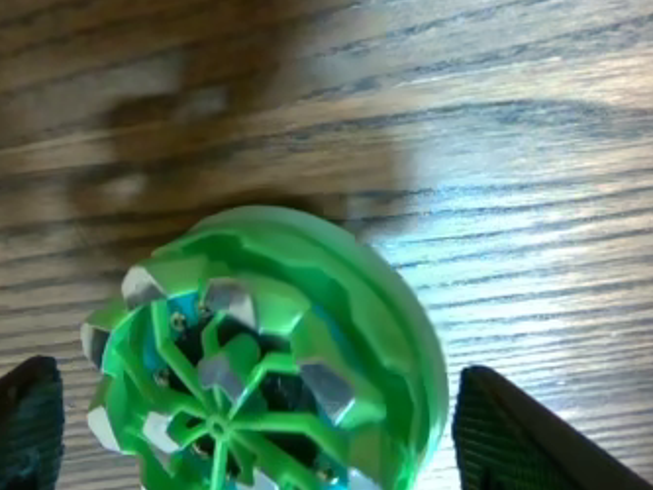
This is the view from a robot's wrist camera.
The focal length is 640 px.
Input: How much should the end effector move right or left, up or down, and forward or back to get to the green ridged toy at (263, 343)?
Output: right by 0.1 centimeters, up by 1.0 centimeters and back by 0.2 centimeters
